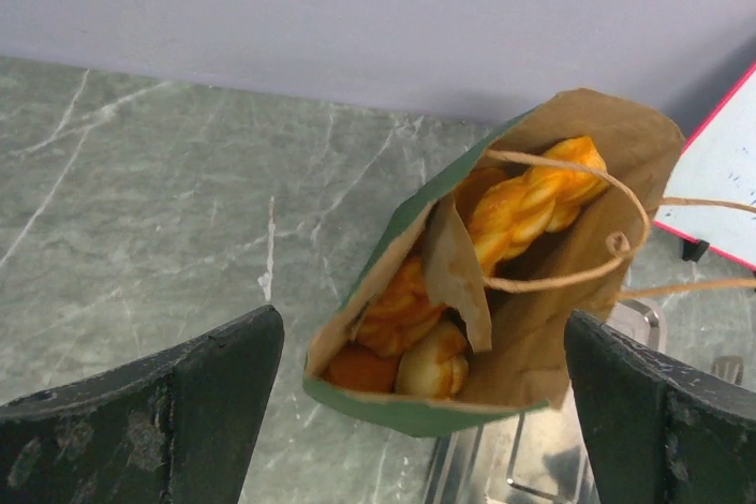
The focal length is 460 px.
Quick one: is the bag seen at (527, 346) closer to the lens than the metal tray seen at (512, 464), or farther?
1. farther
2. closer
2
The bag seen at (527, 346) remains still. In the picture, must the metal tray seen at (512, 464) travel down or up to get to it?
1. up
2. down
1
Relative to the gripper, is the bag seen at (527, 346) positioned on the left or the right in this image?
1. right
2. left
1
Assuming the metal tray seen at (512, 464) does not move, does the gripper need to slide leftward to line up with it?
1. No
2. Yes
1
